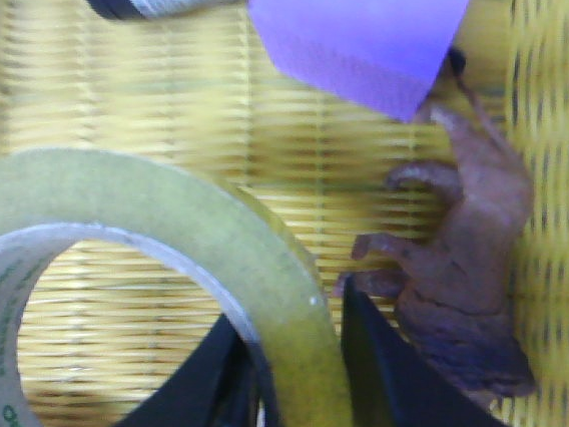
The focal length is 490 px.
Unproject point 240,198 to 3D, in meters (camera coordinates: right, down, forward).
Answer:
(-0.008, -0.003, 0.095)

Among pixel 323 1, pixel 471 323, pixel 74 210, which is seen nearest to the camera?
pixel 74 210

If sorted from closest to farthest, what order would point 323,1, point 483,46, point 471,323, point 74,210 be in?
point 74,210 < point 323,1 < point 471,323 < point 483,46

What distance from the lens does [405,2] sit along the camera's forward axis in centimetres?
14.8

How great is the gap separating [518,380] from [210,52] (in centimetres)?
17.9

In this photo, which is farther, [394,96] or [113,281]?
[113,281]

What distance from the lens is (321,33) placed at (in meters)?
0.151

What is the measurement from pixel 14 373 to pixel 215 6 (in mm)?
163

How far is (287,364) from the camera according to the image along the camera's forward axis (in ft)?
0.304

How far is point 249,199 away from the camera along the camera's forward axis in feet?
0.334

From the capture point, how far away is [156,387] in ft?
0.695

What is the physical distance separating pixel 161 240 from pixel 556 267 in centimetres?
15.3

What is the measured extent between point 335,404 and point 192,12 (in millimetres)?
183

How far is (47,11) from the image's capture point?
224mm

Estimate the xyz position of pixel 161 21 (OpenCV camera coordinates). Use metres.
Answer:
(-0.055, -0.086, 0.220)

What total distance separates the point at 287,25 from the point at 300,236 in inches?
3.59

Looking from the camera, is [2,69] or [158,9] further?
[2,69]

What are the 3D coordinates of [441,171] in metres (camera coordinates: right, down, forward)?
(0.061, -0.016, 0.191)

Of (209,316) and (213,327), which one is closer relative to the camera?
(213,327)

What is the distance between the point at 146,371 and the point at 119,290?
0.120ft

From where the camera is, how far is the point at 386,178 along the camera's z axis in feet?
0.675

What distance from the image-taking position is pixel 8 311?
12.7 cm

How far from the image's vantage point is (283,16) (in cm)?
15.1
